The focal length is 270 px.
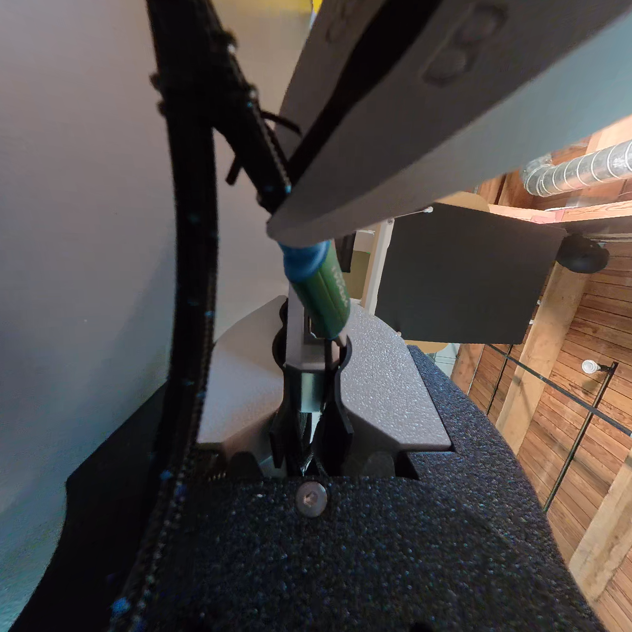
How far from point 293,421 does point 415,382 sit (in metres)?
0.04

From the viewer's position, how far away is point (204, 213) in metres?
0.04

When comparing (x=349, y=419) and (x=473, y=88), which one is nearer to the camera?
(x=473, y=88)

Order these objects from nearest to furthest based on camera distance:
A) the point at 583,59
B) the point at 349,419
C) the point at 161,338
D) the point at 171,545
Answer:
the point at 583,59
the point at 171,545
the point at 349,419
the point at 161,338

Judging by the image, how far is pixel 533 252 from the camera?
596mm

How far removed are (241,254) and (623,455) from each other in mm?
3576

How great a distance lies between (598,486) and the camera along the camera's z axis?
2385 mm

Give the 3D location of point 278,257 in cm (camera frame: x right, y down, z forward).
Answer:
(-4.3, -6.8, 30.6)

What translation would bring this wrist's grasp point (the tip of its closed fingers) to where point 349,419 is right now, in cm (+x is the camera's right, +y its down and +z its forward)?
(1.0, 3.6, -7.5)

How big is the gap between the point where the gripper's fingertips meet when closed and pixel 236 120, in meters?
0.11

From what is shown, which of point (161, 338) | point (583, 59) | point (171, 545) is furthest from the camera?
point (161, 338)

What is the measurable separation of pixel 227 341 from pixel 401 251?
484 millimetres

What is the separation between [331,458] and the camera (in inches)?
3.41

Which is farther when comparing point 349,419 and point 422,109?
point 349,419

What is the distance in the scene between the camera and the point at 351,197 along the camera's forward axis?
0.04 meters

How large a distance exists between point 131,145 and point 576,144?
13.256ft

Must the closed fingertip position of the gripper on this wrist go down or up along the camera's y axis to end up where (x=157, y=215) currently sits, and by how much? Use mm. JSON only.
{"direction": "up", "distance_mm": 24}

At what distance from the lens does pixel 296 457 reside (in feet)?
0.31

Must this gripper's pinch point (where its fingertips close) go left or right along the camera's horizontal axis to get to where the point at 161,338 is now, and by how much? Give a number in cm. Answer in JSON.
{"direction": "left", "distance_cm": 5.6}

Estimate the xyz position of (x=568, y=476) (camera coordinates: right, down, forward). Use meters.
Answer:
(2.537, 1.611, 2.662)

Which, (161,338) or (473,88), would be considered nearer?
(473,88)

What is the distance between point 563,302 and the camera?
2827 millimetres

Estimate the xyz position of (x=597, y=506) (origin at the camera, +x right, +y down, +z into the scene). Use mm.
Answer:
(2514, 1699, 2370)

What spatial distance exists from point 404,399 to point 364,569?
1.61 inches

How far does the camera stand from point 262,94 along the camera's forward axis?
169 millimetres

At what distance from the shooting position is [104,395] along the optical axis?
0.07 meters
